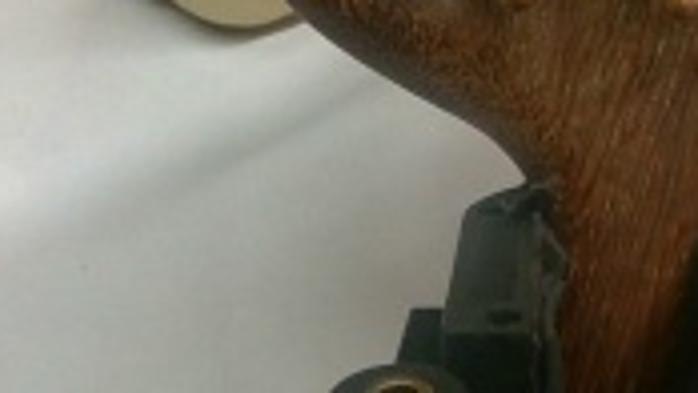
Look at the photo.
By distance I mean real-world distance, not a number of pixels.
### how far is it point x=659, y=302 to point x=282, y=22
252 millimeters.

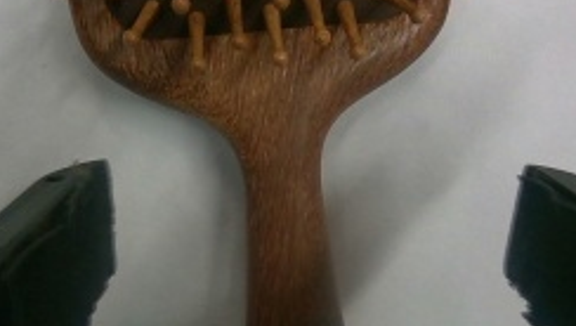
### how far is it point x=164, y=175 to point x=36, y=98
35 millimeters.

